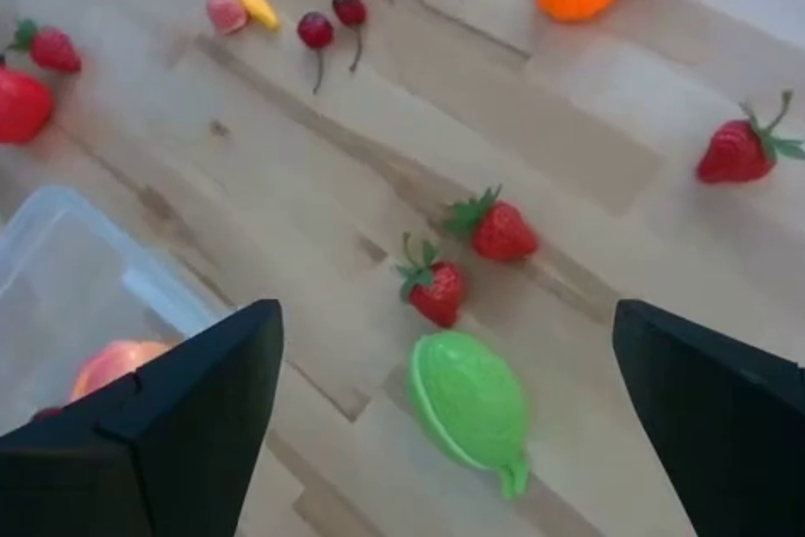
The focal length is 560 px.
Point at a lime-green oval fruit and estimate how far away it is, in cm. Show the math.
Pixel: (469, 400)
Endpoints: (414, 346), (523, 456)
Span in the image = sqrt((523 - 414)^2 + (456 - 346)^2) = 155 px
True span ≈ 7.2 cm
Distance from the camera = focal length * true span / span in the image = 560 * 7.2 / 155 = 26.0 cm
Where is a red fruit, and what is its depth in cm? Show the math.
Pixel: (744, 152)
Endpoints: (740, 119), (756, 178)
Span in the image = sqrt((756 - 740)^2 + (178 - 119)^2) = 61 px
True span ≈ 3.0 cm
Distance from the camera = focal length * true span / span in the image = 560 * 3.0 / 61 = 27.5 cm
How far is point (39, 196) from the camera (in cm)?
35.1
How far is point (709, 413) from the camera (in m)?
0.080
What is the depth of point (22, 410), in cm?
36.6
